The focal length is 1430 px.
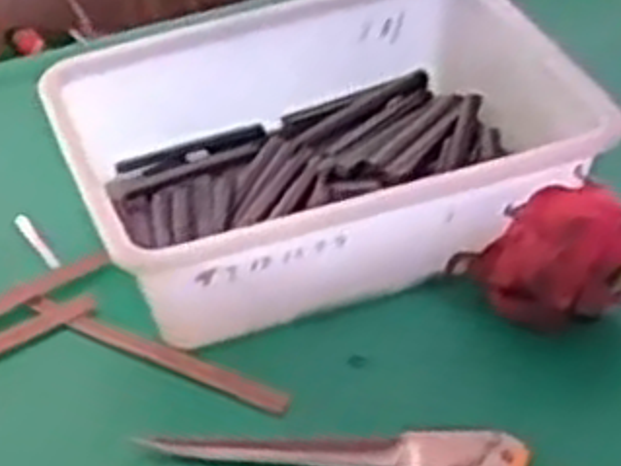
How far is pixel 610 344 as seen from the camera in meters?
0.706

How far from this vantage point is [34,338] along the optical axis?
0.739 meters

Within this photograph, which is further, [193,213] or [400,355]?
[193,213]

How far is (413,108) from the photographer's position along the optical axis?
851mm

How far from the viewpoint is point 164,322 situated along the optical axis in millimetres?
721

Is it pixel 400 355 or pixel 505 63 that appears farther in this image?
pixel 505 63

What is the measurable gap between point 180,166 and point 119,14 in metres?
0.622

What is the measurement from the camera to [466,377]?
2.256 feet

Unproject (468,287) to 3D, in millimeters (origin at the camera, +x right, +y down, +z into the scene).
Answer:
(78, 27, 722)

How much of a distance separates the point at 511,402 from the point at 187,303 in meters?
0.164

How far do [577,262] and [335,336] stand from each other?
0.412 feet

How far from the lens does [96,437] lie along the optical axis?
0.677 m

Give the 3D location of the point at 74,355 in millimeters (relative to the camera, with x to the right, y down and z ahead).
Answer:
(-120, 63, 724)

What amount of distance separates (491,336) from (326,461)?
0.354ft

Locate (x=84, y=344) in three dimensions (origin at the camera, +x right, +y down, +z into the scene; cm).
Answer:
(-11.7, 5.7, 73.2)

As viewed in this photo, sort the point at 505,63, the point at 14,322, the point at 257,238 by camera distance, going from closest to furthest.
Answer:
the point at 257,238 → the point at 14,322 → the point at 505,63

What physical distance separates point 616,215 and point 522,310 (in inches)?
2.46

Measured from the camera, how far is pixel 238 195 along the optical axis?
2.672 ft

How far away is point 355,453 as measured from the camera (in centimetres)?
66.0

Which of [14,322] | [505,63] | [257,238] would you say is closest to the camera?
[257,238]

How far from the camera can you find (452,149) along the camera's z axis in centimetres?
81.3

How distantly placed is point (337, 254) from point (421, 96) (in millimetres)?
181
